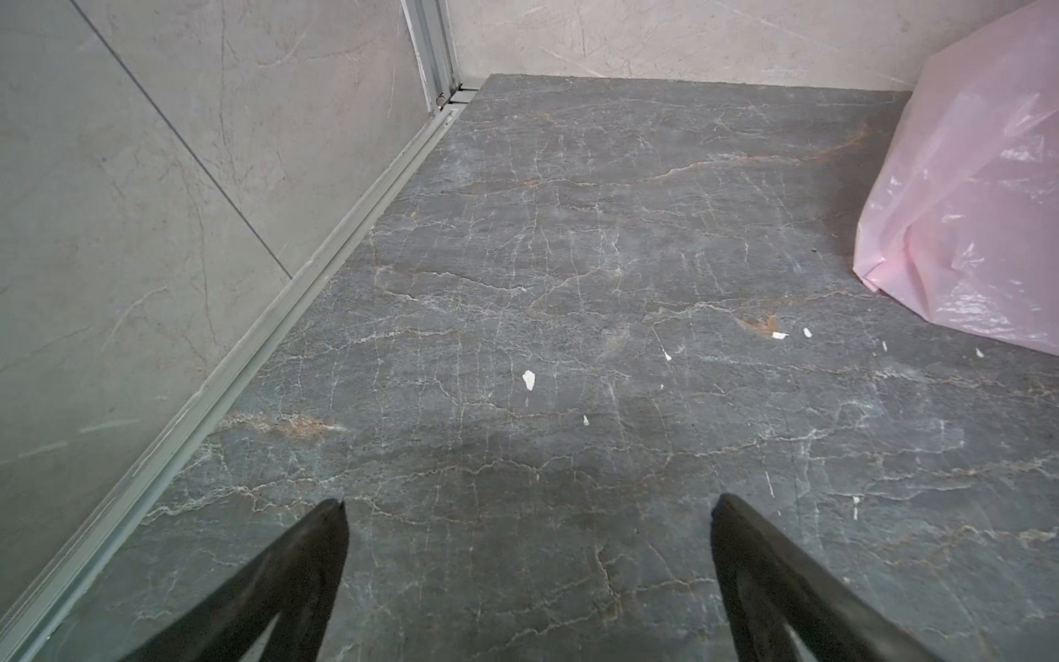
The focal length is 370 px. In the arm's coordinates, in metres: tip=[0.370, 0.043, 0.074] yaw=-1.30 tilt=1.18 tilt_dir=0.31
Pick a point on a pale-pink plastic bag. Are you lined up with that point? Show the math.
Pale-pink plastic bag: pixel (957, 230)
Spot straight below the gripper: (541, 571)
Offset right in the picture ≈ 0.213 m
Offset up in the picture ≈ 0.123 m
Picture right, in the arm's axes = (cos(yaw), sin(yaw)) = (cos(-1.30), sin(-1.30)) = (0.267, -0.964)
Picture up, in the arm's axes = (-sin(yaw), cos(yaw)) = (0.964, 0.267)
Move = offset right × picture right + offset up × picture up = 0.213 × (0.267, -0.964) + 0.123 × (0.964, 0.267) = (0.175, -0.172) m
Target = tip + move = (0.370, 0.043) + (0.175, -0.172) = (0.545, -0.129) m
Distance to move = √(0.175² + (-0.172)²) = 0.245 m
Lined up (within 0.02 m)? 0.245 ≥ 0.02, so no
